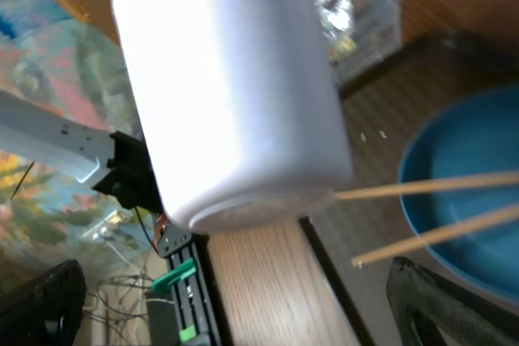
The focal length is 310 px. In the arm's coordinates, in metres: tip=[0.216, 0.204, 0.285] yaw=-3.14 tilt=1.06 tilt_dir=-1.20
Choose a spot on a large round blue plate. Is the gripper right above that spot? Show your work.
Large round blue plate: at (480, 139)
Where the gripper would land: (389, 330)
Offset right in the image ≈ 0.131 m
Offset up in the image ≈ 0.176 m
Image right, in the arm's axes = (cos(yaw), sin(yaw)) = (cos(-3.14), sin(-3.14)) = (-1.000, -0.002)
Image up, in the arm's axes = (-sin(yaw), cos(yaw)) = (0.002, -1.000)
Move = offset right × image right + offset up × image up = 0.131 × (-1.000, -0.002) + 0.176 × (0.002, -1.000) = (-0.131, -0.176) m
Goal = tip + move = (0.216, 0.204) + (-0.131, -0.176) = (0.085, 0.028) m
Length of the move = √((-0.131)² + (-0.176)²) = 0.219 m
Lined up (within 0.02 m)? 0.219 ≥ 0.02, so no
